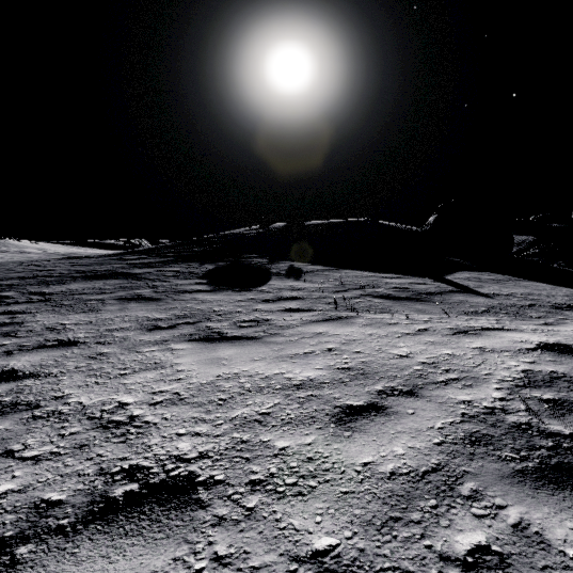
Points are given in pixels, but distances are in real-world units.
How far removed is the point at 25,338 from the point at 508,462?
6.21 m

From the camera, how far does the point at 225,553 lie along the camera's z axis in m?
1.30

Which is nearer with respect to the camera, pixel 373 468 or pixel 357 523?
pixel 357 523

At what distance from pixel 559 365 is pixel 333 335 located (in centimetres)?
235

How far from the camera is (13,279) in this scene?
37.0ft

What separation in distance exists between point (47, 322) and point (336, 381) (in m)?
5.73

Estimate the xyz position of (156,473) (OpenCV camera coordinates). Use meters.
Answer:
(-0.70, 1.02, 1.85)

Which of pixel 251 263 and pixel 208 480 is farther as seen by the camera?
pixel 251 263

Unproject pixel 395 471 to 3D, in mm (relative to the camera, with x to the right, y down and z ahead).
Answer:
(553, 936, 1648)

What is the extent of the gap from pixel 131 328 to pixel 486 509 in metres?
5.41

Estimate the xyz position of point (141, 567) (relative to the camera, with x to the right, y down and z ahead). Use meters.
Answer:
(-0.55, 1.07, 1.28)

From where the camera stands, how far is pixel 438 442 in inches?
72.8

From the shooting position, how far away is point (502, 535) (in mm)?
1265

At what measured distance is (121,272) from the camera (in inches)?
470

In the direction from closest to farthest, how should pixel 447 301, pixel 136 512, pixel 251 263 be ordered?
pixel 136 512 < pixel 447 301 < pixel 251 263

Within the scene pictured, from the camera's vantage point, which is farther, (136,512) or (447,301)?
(447,301)

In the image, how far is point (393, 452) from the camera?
1.79m

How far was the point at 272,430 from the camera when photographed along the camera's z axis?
216cm

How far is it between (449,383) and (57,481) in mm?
2633

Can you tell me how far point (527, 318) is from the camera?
5.70 metres

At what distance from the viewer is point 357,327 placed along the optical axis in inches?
185

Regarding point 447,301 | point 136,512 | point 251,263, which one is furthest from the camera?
point 251,263

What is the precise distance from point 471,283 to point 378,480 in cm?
900
